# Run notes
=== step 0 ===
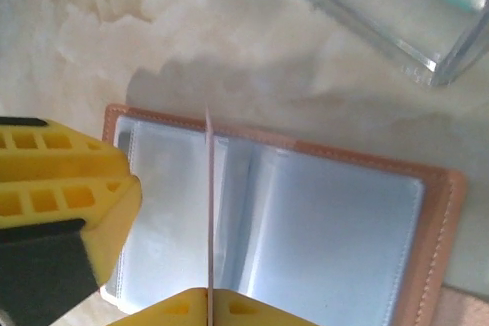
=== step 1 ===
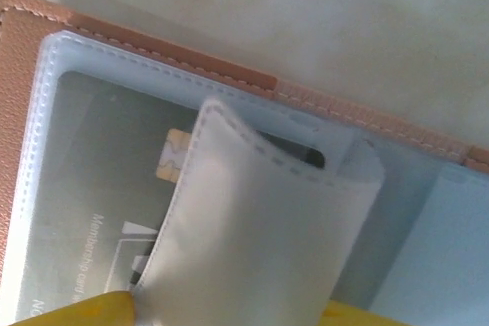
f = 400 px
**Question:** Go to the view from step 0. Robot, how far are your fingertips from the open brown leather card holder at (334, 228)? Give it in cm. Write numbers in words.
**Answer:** Eight centimetres.

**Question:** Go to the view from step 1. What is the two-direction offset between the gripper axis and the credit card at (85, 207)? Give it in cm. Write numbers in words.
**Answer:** Three centimetres to the left, two centimetres up.

